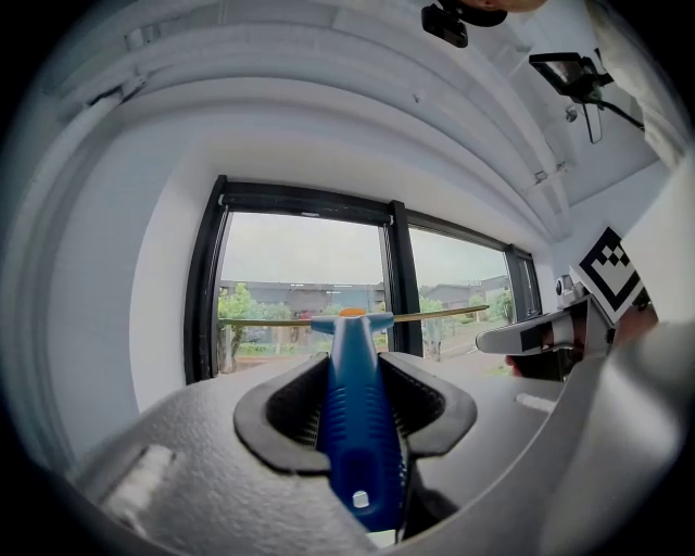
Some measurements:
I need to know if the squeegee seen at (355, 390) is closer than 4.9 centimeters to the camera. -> no
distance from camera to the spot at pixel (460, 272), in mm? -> 1078
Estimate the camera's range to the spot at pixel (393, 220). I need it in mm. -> 832
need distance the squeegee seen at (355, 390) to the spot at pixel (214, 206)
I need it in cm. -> 81.3
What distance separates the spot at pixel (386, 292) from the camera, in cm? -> 80.9
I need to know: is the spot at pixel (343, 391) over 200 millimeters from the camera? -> no
